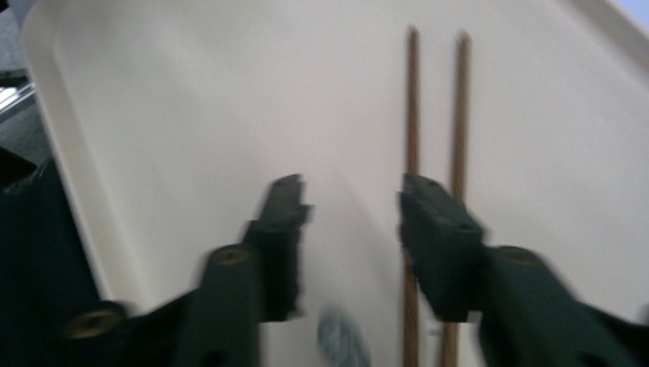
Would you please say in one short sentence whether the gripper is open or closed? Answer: The gripper is open, with a clear gap between its fingers.
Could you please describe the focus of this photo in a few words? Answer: Soft and rather blurry.
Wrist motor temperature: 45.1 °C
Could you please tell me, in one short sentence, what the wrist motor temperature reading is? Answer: The wrist motor temperature is 45.1 °C.
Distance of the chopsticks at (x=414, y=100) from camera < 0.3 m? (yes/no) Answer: Yes.
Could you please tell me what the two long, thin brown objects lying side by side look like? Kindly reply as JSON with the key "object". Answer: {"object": "a pair of wooden sticks, like chopsticks"}
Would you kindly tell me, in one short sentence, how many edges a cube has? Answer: A cube has 12 edges.
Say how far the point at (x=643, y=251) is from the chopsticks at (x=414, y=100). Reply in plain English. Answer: A straight line from the point at (x=643, y=251) to the chopsticks at (x=414, y=100) would be 0.114 m long.
